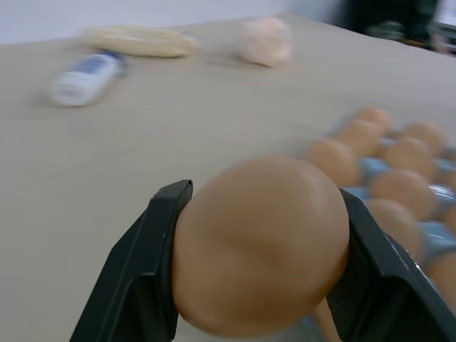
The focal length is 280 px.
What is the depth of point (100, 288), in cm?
5.8
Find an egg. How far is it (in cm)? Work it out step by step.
Location: (260, 251)
Edges: (174, 246), (348, 246)
Apparent span = 348 - 174 = 174 px
Real span ≈ 4.1 cm
Depth = focal length * real span / apparent span = 280 * 4.1 / 174 = 6.6 cm
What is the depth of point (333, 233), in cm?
6.5
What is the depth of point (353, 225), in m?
0.069
